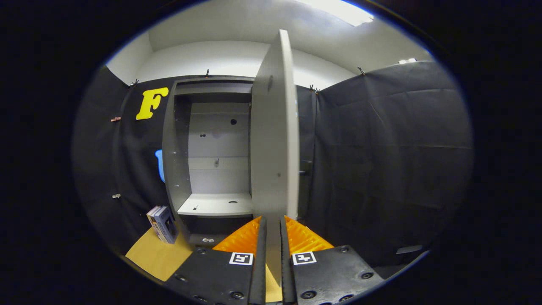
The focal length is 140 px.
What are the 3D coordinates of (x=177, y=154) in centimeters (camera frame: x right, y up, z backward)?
(-41.7, 1.6, -49.0)

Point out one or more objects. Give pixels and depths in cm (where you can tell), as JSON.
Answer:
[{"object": "tall grey cabinet door", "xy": [275, 127]}, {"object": "grey shoe cabinet", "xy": [211, 148], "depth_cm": 70.4}, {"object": "small boxes", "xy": [162, 224]}]

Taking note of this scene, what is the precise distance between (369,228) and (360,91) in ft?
3.622

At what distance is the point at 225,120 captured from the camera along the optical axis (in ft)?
2.351

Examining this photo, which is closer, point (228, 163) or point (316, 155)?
point (228, 163)

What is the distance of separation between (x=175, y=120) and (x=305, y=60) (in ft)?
5.254

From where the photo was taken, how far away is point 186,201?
0.527 meters

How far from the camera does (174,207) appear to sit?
0.388 metres

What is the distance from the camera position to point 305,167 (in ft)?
4.083

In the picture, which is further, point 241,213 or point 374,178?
point 374,178

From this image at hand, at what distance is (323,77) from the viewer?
1.315 meters

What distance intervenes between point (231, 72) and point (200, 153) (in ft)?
2.807

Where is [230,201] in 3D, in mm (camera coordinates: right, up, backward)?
(-209, -238, -606)

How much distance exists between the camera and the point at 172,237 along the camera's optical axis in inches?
18.79

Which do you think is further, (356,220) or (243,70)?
(243,70)

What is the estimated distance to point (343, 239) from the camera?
2.749ft

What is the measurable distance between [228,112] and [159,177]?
68.0 cm

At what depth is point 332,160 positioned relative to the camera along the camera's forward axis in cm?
108.1
